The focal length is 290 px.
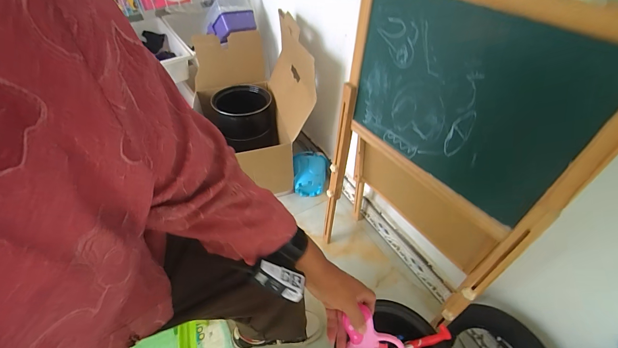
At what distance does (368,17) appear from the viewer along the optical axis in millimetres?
557

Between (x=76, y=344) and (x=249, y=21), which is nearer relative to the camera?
(x=76, y=344)

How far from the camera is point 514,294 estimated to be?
667 millimetres

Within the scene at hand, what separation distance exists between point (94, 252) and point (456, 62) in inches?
19.68

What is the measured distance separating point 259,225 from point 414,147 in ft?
1.197

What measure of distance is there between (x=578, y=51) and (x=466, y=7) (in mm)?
145

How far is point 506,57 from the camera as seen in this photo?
398 mm

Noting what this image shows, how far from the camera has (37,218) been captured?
153 mm

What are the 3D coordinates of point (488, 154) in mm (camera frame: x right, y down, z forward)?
(285, -31, 460)

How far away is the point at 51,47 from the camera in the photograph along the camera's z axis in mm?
127

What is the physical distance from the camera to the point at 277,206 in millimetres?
380

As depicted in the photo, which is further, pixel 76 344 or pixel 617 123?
pixel 617 123

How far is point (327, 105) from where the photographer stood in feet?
3.757

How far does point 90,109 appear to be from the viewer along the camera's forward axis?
149 millimetres

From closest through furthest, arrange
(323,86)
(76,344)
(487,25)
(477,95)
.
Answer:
(76,344) → (487,25) → (477,95) → (323,86)

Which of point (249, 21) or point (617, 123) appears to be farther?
point (249, 21)

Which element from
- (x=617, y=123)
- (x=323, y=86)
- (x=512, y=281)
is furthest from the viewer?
(x=323, y=86)

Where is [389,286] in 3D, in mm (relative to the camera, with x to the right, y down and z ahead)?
(249, 350, 901)

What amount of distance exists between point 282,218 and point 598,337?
0.644m

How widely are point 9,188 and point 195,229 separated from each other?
0.206 meters

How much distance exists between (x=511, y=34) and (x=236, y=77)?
1.102 meters

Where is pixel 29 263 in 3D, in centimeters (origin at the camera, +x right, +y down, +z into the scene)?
(-14.9, 4.8, 15.5)

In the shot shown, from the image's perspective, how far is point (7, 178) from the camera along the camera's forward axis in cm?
13.7
